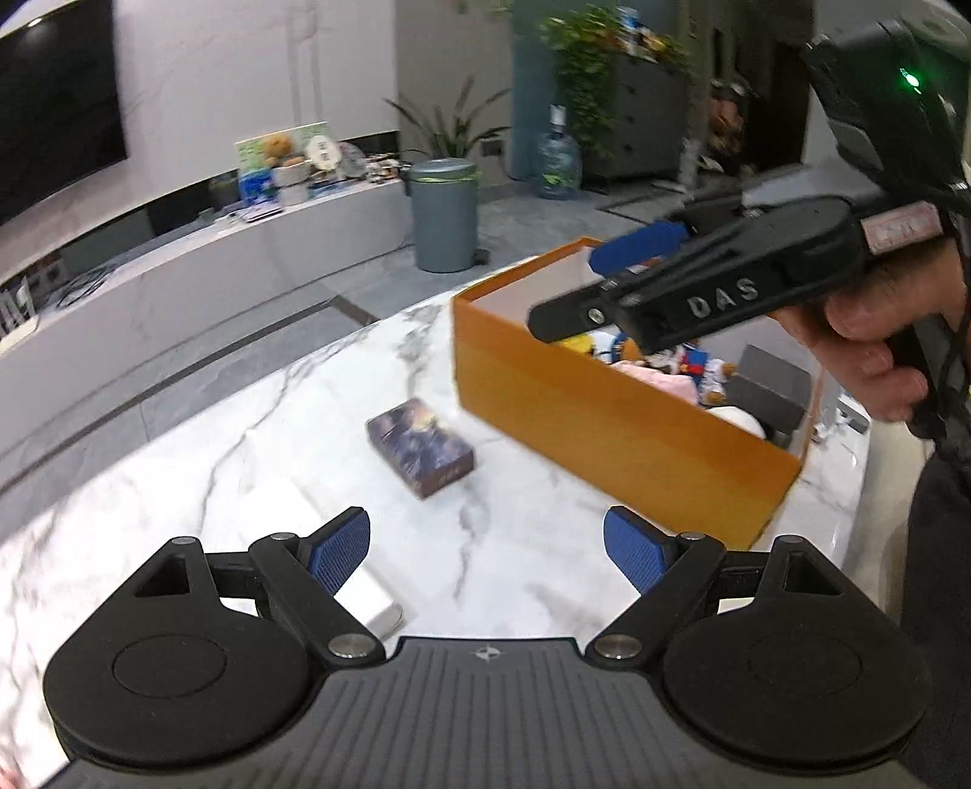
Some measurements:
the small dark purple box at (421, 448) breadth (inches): 2
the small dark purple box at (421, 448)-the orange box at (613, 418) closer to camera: orange box
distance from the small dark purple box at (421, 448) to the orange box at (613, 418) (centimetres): 14
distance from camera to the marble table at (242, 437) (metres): 0.36
